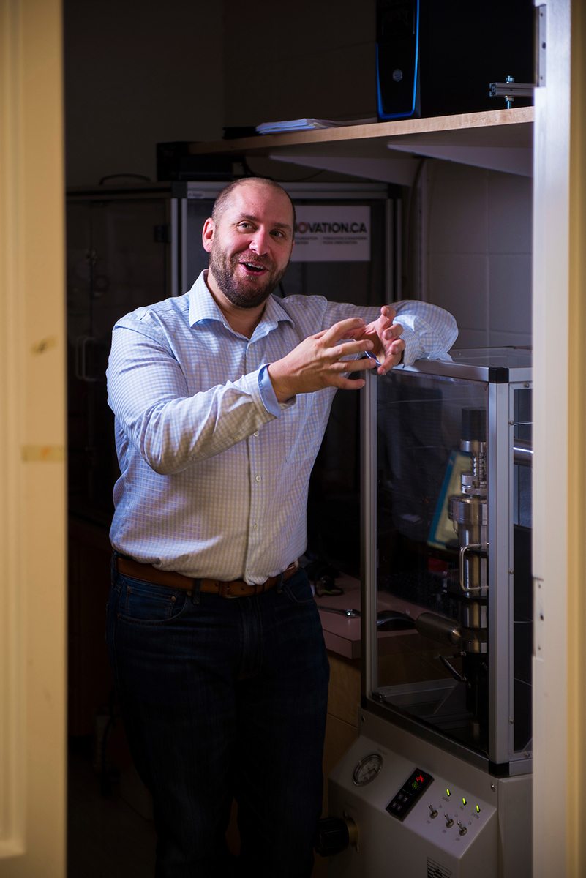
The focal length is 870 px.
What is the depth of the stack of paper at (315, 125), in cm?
203.5
